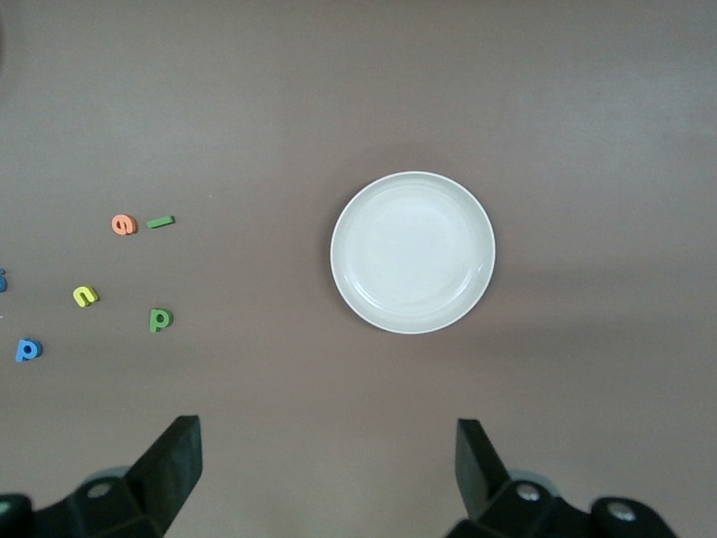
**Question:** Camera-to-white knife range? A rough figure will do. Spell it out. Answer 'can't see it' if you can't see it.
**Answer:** can't see it

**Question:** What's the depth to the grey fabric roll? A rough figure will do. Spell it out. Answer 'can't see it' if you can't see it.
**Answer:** can't see it

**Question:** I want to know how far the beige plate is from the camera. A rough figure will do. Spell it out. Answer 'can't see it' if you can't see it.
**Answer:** Fifty-four centimetres

